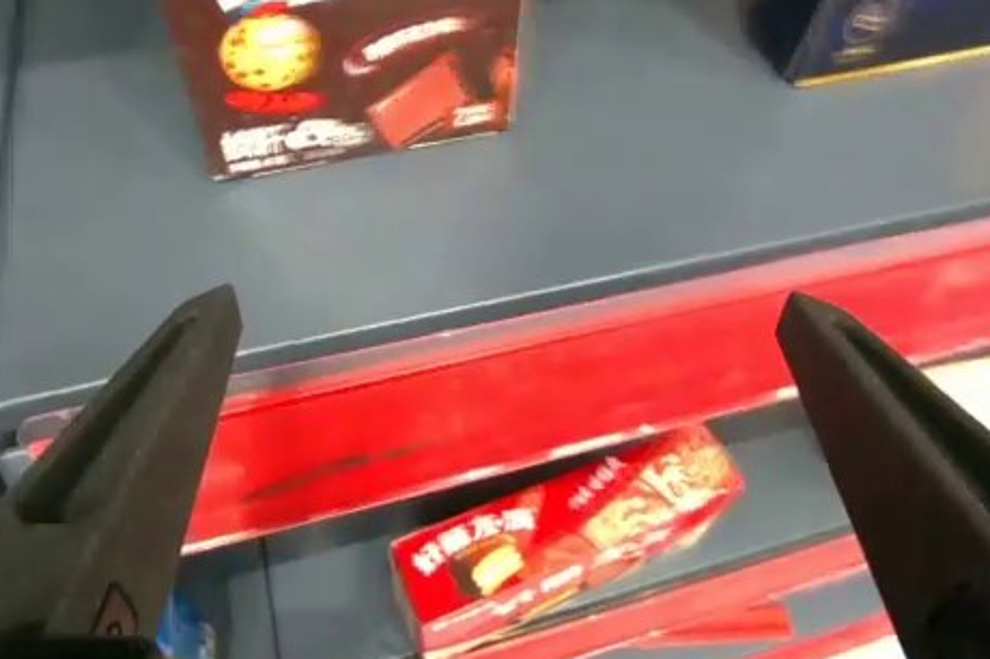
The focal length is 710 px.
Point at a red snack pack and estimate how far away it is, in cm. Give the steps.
Location: (564, 539)
Opposite edges: (412, 603), (741, 474)
Size in the image = sqrt((741 - 412)**2 + (603 - 474)**2) = 353 px
Real size ~ 24.0 cm
Distance = focal length * real size / size in the image = 710 * 24.0 / 353 = 48.3 cm
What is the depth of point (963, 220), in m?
0.201
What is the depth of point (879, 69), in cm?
23.4
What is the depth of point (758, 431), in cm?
61.6
